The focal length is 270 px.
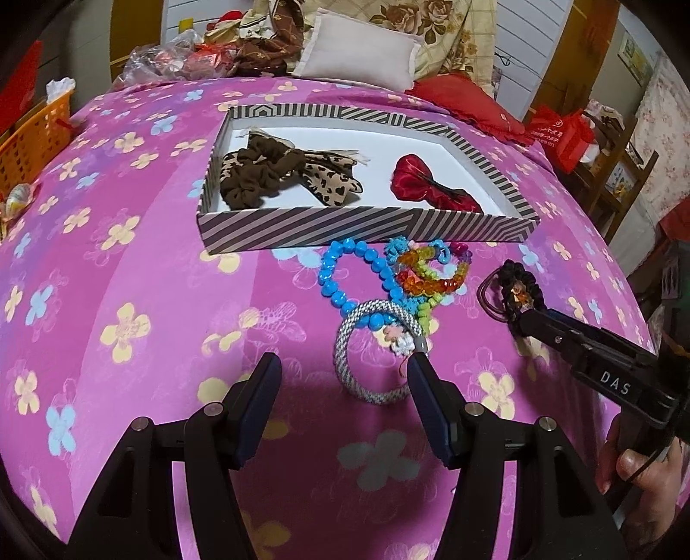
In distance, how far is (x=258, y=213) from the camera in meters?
0.147

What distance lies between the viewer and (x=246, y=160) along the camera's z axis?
192 millimetres

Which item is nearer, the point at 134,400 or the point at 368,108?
the point at 134,400

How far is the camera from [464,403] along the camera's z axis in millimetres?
76

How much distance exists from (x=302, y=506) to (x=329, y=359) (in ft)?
0.270

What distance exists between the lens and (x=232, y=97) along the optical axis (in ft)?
1.219

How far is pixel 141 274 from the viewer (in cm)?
14.5

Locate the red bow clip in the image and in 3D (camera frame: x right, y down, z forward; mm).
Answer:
(431, 185), at (86, -104, 241)

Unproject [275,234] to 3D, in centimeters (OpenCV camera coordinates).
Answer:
(-4.5, -3.6, 16.6)

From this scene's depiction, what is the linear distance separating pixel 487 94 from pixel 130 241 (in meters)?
1.180

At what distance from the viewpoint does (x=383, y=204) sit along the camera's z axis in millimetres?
231

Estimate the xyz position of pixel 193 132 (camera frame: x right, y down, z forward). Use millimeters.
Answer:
(-204, -211, 266)

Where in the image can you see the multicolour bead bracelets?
[431, 271]

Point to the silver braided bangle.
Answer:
(375, 351)

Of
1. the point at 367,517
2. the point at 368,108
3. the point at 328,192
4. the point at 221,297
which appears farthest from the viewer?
the point at 368,108

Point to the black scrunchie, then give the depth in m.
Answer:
(515, 293), 0.198 m

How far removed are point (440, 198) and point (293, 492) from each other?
261mm

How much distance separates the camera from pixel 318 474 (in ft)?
0.348

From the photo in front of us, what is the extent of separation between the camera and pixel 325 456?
11.2 cm

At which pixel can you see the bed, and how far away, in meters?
[129,267], 0.145 meters

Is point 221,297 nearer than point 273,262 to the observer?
Yes

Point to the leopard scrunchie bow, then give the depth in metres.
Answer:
(284, 172), 0.196 metres

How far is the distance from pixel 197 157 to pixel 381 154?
0.711 feet
